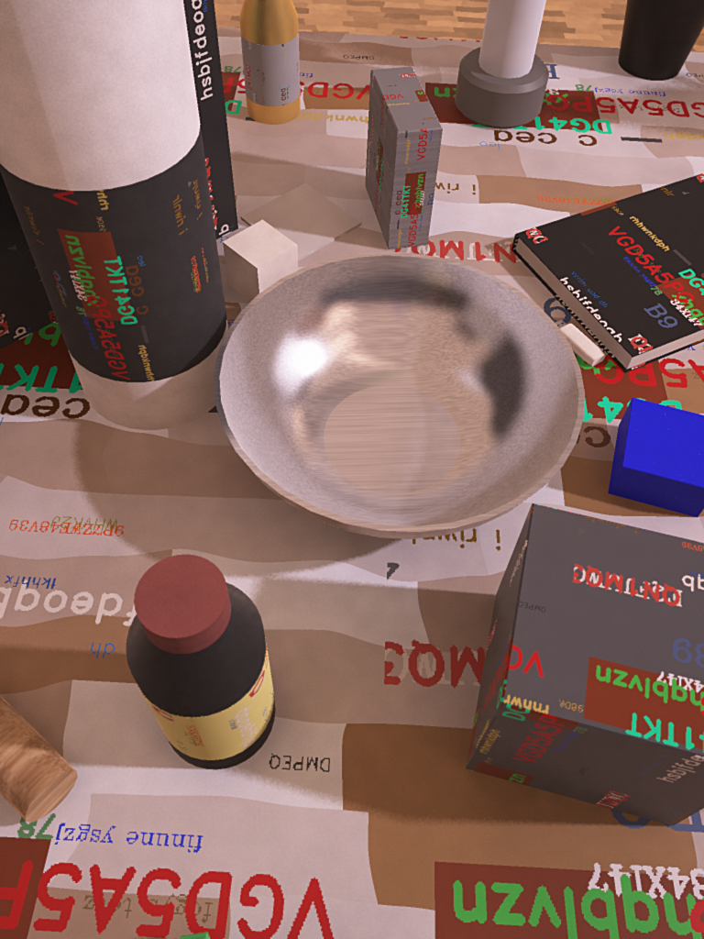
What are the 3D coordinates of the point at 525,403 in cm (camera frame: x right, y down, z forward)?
(9.5, -3.6, 43.0)

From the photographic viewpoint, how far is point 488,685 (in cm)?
32.8

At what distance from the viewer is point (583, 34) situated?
1960 millimetres

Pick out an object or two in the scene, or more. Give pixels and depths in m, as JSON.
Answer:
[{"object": "plug", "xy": [581, 344], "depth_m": 0.481}]

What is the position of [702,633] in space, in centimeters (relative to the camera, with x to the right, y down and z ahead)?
(12.9, 6.0, 29.0)

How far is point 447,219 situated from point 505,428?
0.200 m

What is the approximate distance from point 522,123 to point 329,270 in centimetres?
28.1

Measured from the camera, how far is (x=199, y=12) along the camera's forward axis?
1.386ft

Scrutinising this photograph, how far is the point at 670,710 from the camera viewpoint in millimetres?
273

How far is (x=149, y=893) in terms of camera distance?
31.0 cm

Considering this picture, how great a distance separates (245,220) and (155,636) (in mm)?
374

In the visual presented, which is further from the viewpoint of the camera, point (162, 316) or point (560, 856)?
point (162, 316)

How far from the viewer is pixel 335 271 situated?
0.447 meters

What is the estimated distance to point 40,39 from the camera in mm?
268

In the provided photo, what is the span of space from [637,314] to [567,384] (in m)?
0.118

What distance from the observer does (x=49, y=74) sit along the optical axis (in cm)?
27.8

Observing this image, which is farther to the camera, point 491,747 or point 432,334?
point 432,334

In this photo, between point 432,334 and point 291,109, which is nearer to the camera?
point 432,334
